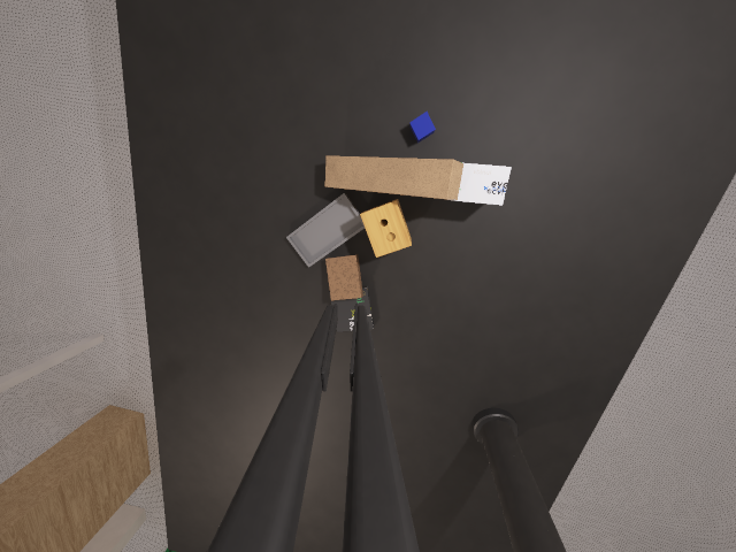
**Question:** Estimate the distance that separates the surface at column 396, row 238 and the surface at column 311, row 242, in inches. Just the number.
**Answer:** 7.0

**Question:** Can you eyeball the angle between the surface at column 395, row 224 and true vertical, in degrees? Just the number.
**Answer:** 90

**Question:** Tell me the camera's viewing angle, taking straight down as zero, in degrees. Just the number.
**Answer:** 19

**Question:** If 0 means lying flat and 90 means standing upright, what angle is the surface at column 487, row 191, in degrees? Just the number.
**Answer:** 0

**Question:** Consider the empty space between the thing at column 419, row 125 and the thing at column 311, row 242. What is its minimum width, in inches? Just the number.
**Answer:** 5.7

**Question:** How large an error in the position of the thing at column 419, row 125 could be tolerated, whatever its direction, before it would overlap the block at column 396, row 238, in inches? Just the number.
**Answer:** 3.7

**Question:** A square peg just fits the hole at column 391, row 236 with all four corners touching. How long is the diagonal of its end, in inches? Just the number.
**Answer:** 0.5

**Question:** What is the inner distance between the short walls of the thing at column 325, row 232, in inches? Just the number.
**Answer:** 5.1

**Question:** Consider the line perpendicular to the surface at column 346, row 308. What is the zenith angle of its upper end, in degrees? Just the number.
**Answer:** 0

